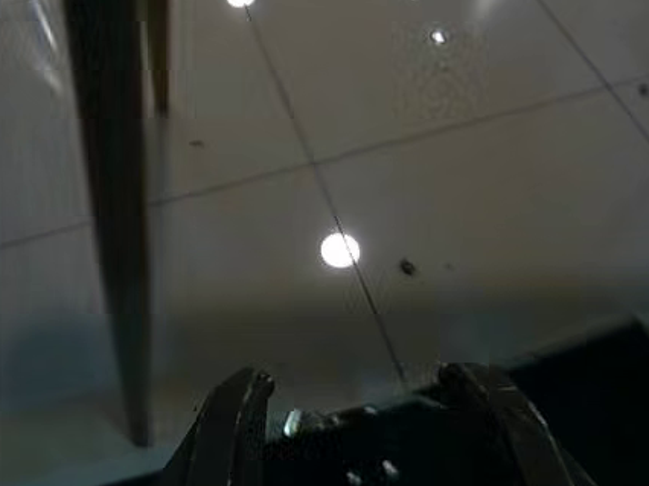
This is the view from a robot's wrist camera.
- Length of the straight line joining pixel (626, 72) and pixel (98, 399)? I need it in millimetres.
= 1073
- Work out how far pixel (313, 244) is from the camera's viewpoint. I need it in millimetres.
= 978
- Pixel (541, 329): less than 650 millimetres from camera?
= No.
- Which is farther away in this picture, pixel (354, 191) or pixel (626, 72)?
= pixel (626, 72)
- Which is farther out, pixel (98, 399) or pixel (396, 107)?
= pixel (396, 107)
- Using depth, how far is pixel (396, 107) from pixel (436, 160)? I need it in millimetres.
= 134
